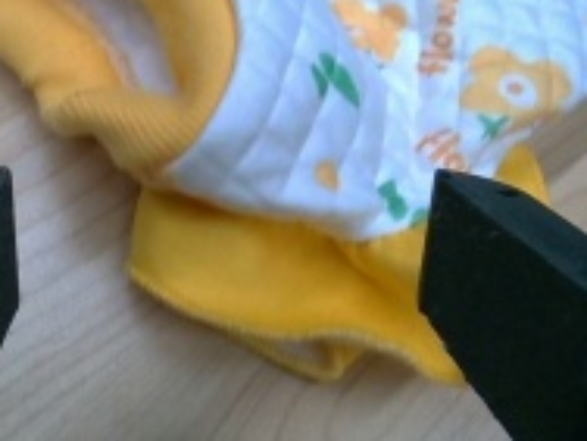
<question>Guess how far the folded orange hem at (276,286) is from the lens. In cm, please.</question>
<answer>14.7</answer>
<question>Depth reading at the spot at pixel (282,17) in cm?</question>
<answer>14.8</answer>
<question>Guess how far the spot at pixel (401,117) is from the lens. In cm, please.</question>
<answer>17.1</answer>
<question>what is distance of the spot at pixel (145,373) to the camera
In cm, please.</question>
<answer>14.6</answer>
<question>depth from camera for the spot at pixel (291,226)
In cm, please.</question>
<answer>15.2</answer>
<question>I want to know how far the spot at pixel (113,151) is from the camera. In cm, please.</question>
<answer>13.7</answer>
<question>Could you check if the spot at pixel (10,423) is closer to the camera than 30 cm? Reply YES or NO.</question>
<answer>YES</answer>
<question>From this vantage point, how far off is the spot at pixel (29,367) in cm?</question>
<answer>13.9</answer>
